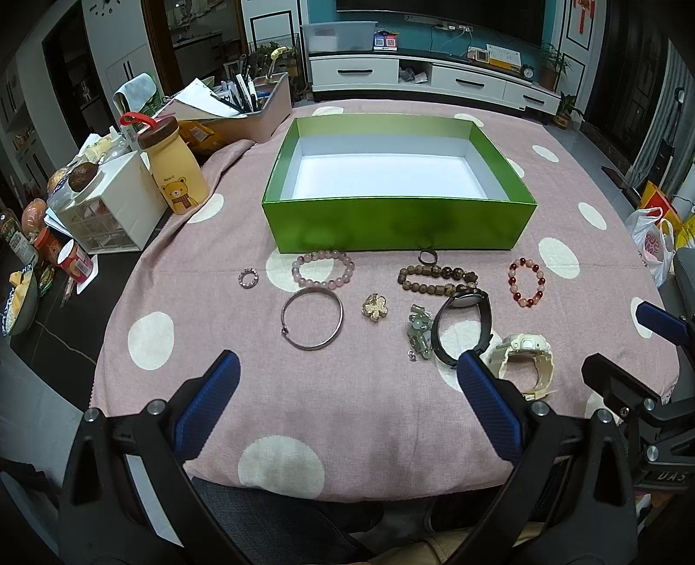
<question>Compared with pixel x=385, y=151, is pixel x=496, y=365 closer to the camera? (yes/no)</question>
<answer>yes</answer>
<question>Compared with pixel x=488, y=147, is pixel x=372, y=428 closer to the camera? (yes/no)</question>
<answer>yes</answer>
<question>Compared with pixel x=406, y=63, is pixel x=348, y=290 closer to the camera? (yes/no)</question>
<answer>yes</answer>
